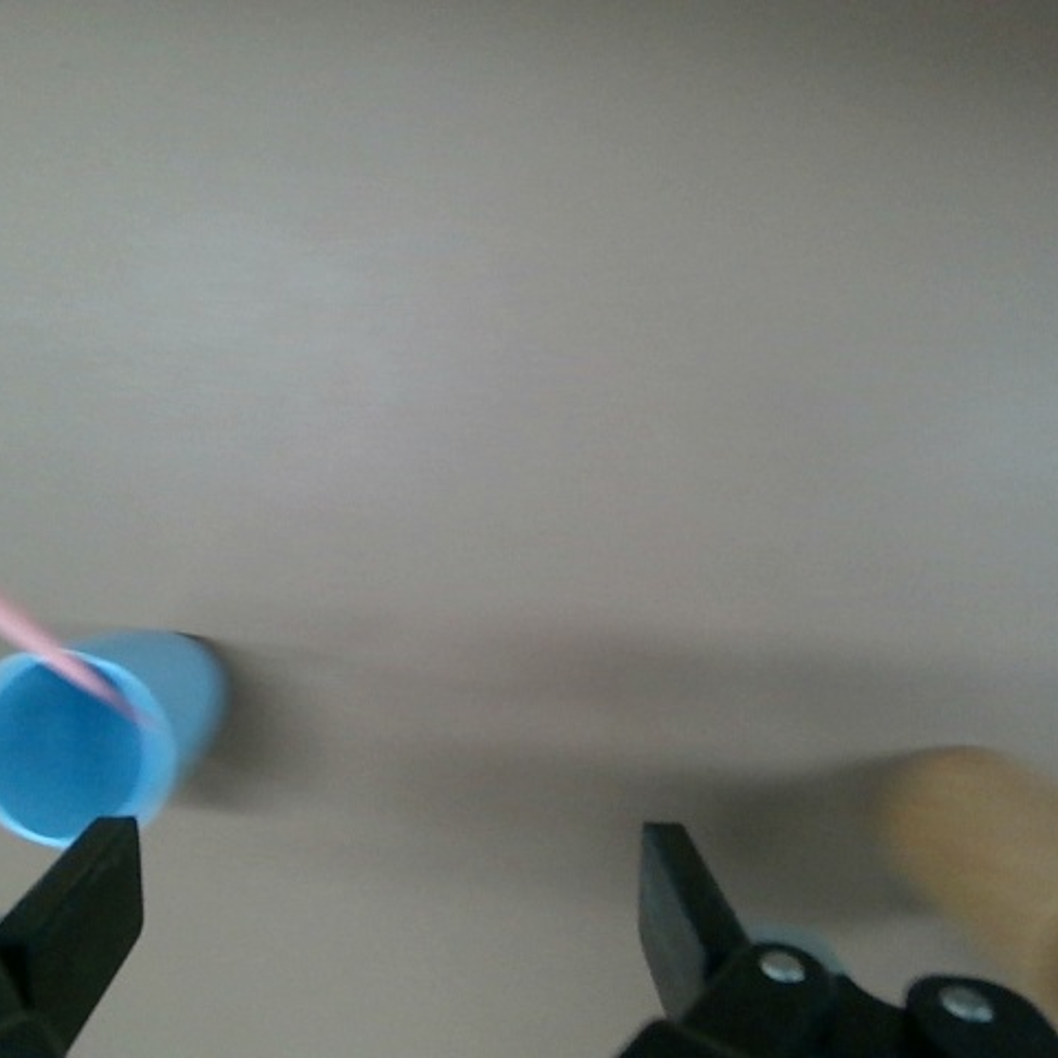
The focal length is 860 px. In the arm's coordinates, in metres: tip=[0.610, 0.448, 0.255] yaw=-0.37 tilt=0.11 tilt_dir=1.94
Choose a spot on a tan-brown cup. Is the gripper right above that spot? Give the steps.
Tan-brown cup: at (1045, 880)
Where the gripper would land: (468, 638)
Gap right in the picture ~ 0.208 m
Gap up in the picture ~ -0.068 m
Picture right, in the arm's axes = (cos(yaw), sin(yaw)) = (cos(-0.37), sin(-0.37)) = (0.932, -0.362)
Picture up, in the arm's axes = (-sin(yaw), cos(yaw)) = (0.362, 0.932)
Move = gap right * picture right + gap up * picture up = 0.208 * (0.932, -0.362) + (-0.068) * (0.362, 0.932) = (0.169, -0.139) m
New position = tip + move = (0.610, 0.448) + (0.169, -0.139) = (0.779, 0.309) m
Length of the move = sqrt(0.169**2 + (-0.139)**2) = 0.219 m
Lined up (within 0.02 m)? 0.219 >= 0.02, so no
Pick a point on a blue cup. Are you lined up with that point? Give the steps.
Blue cup: at (49, 759)
Where the gripper would land: (468, 638)
Gap right in the picture ~ -0.185 m
Gap up in the picture ~ -0.046 m
Picture right, in the arm's axes = (cos(yaw), sin(yaw)) = (cos(-0.37), sin(-0.37)) = (0.932, -0.362)
Picture up, in the arm's axes = (-sin(yaw), cos(yaw)) = (0.362, 0.932)
Move = gap right * picture right + gap up * picture up = -0.185 * (0.932, -0.362) + (-0.046) * (0.362, 0.932) = (-0.189, 0.024) m
New position = tip + move = (0.610, 0.448) + (-0.189, 0.024) = (0.421, 0.472) m
Length of the move = sqrt((-0.189)**2 + 0.024**2) = 0.191 m
Lined up (within 0.02 m)? 0.191 >= 0.02, so no
